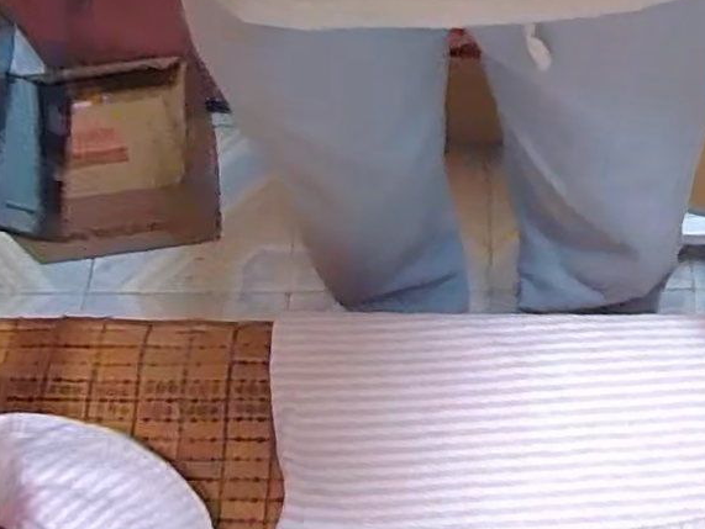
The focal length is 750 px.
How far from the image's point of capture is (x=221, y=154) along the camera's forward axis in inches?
50.00

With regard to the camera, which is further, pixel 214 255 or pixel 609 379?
pixel 214 255

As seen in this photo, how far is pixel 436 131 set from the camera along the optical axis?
0.601 metres

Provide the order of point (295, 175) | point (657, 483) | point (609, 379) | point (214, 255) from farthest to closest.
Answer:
point (214, 255) > point (295, 175) > point (609, 379) > point (657, 483)

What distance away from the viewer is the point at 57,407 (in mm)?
541

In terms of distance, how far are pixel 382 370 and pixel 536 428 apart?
0.116m

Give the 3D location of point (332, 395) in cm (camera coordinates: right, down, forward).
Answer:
(-1.3, 9.2, 51.6)

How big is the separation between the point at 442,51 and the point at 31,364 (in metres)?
0.374

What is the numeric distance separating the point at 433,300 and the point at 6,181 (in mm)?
537

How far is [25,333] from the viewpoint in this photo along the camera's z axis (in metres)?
0.576

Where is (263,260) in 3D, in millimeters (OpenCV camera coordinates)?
(-131, 0, 1180)

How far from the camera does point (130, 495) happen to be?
484 millimetres

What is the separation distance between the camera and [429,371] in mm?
519

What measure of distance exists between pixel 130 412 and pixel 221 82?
24.2 centimetres

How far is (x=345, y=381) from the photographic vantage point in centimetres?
52.2

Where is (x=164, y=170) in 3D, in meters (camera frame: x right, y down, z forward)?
(-0.250, -0.120, 1.100)

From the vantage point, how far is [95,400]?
54.2cm

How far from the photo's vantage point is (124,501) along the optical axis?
487 mm

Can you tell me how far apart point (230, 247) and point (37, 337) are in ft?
2.059

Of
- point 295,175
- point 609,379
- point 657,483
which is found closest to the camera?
point 657,483

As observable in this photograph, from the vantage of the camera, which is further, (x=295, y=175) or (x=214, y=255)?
(x=214, y=255)

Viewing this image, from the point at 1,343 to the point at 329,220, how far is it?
259 millimetres

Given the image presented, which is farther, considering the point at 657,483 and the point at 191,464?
the point at 191,464
